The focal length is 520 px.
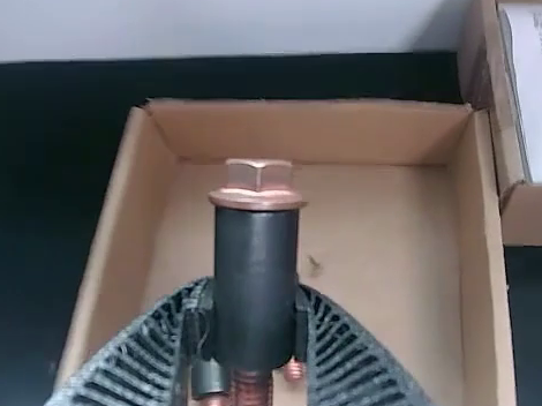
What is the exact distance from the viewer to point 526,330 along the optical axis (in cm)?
22.9

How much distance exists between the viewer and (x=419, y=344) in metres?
0.228

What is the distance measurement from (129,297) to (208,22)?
173 mm

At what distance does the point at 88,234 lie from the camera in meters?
0.295

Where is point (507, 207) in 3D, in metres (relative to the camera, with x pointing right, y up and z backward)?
(0.101, -0.002, -0.227)

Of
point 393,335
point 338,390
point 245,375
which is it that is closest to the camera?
point 338,390

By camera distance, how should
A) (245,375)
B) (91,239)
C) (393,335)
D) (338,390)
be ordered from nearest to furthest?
(338,390), (245,375), (393,335), (91,239)

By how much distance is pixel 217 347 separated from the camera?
0.397 ft

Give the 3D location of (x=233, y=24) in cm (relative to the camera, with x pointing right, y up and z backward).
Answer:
(-2.3, 10.8, -32.2)

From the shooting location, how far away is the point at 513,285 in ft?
0.786

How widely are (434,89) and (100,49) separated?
0.216m

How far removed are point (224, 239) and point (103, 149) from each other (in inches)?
9.14

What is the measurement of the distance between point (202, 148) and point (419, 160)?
0.117 metres

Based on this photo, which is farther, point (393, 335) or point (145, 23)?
point (145, 23)

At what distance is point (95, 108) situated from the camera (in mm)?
346

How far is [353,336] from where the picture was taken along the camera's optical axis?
108 millimetres

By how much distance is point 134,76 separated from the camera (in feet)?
1.162

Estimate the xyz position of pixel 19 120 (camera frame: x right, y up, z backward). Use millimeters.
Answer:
(-169, 55, -352)

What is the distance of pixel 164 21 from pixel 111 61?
0.197 feet

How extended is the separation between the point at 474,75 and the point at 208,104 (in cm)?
14.2

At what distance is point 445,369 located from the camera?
8.71 inches

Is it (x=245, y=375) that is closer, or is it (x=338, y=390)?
(x=338, y=390)

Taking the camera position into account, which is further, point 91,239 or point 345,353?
point 91,239
